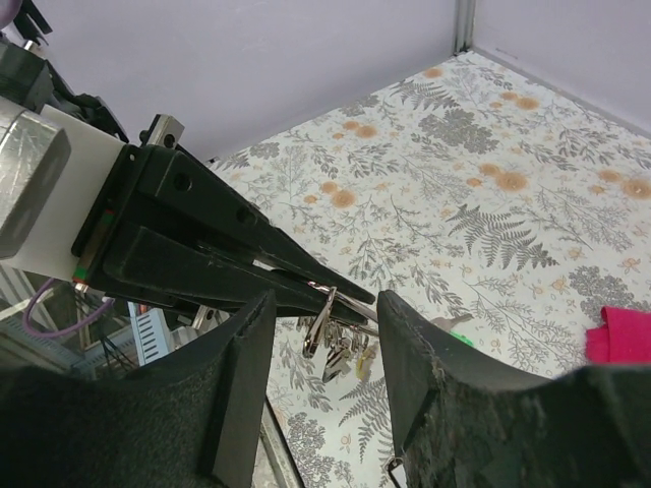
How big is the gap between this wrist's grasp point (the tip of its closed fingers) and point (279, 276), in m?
0.04

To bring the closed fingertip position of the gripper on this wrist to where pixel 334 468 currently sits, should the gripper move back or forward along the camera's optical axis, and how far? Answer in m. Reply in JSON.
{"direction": "forward", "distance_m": 0.258}

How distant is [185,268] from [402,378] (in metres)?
0.10

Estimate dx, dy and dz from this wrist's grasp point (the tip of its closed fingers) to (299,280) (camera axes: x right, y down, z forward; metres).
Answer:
(-0.014, -0.003, 0.046)

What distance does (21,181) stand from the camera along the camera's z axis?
0.343 feet

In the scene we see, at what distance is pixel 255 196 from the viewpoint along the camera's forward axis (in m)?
0.69

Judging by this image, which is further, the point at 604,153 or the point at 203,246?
the point at 604,153

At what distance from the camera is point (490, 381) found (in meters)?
0.07

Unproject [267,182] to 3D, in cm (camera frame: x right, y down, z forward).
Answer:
(-11.0, -11.8, 71.0)

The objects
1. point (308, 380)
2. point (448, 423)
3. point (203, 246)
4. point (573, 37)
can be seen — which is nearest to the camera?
point (448, 423)

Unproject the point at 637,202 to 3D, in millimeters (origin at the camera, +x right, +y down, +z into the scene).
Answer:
(436, -65, 556)

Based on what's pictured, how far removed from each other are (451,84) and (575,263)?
471mm

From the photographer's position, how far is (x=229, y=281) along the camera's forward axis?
0.17m

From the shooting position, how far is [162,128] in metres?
0.17

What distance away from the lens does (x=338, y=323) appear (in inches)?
8.22

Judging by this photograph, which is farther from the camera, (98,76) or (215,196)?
(98,76)

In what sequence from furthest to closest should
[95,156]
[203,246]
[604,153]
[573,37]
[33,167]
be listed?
[573,37] → [604,153] → [203,246] → [95,156] → [33,167]

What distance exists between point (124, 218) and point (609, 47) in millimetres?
807

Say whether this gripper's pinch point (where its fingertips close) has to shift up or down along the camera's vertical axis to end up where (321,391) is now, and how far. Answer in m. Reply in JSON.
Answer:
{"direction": "down", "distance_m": 0.147}

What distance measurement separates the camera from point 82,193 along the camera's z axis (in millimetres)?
150

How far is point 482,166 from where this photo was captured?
2.131ft

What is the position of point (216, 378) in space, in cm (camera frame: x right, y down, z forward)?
(-2.1, 2.4, 7.5)

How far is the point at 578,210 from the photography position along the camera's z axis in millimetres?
563

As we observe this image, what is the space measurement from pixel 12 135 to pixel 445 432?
0.12 m

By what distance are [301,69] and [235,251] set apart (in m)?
0.73

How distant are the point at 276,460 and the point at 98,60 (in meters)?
0.66

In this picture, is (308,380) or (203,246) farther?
(308,380)
